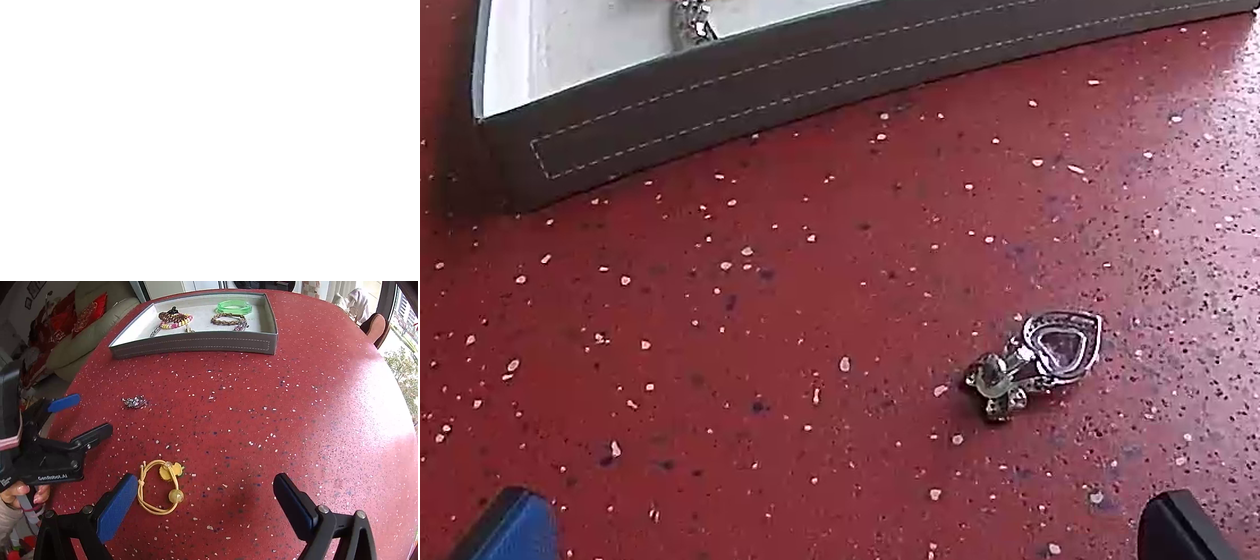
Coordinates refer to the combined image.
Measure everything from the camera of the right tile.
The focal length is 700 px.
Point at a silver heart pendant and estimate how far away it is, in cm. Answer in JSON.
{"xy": [1032, 364], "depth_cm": 14.8}
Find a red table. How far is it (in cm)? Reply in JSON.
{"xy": [1235, 197], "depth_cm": 18.0}
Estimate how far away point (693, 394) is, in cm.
15.8
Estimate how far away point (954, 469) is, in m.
0.142
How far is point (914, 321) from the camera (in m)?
0.164
